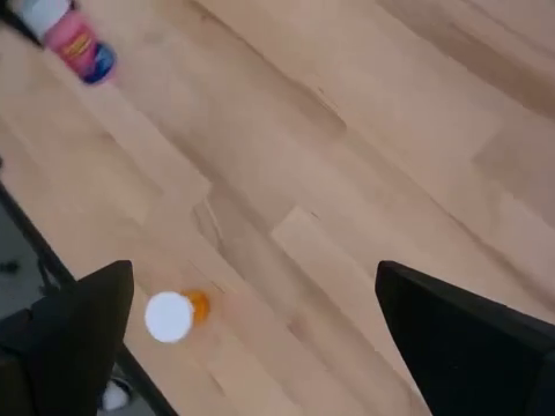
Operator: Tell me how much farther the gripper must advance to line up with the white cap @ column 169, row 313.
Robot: 0.187 m
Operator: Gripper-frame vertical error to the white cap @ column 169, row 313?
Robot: down 0.149 m
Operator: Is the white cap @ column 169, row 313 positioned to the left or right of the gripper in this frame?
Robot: left
